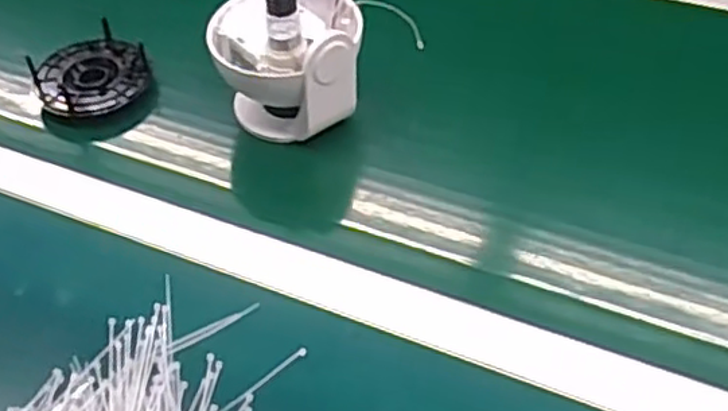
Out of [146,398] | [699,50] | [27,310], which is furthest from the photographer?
[699,50]

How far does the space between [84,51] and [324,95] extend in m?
0.240

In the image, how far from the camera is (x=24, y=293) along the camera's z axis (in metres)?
0.531

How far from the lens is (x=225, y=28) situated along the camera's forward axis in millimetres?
626

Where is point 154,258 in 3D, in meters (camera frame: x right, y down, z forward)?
(-0.149, 0.037, 0.554)

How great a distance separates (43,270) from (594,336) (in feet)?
1.217

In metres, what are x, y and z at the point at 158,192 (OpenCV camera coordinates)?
(-0.176, -0.012, 0.670)

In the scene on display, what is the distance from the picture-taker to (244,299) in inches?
20.93

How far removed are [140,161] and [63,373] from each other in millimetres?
235

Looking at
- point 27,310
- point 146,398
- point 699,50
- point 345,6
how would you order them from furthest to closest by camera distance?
point 699,50, point 345,6, point 27,310, point 146,398

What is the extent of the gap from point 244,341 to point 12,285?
17.3 centimetres

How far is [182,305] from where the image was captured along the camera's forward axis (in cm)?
52.5

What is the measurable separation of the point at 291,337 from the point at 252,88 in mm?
200

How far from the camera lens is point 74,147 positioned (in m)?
0.672

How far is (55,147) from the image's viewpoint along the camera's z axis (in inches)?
26.60

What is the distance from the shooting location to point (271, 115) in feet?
2.157

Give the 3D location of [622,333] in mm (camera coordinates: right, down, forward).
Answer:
(157, 79, 503)

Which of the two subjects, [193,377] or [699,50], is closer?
[193,377]

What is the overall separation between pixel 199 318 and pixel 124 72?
0.872 ft

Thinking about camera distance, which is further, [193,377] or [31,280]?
[31,280]

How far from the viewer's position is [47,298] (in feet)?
1.730

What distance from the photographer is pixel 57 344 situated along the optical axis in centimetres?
50.1

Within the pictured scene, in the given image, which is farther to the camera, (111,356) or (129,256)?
(129,256)
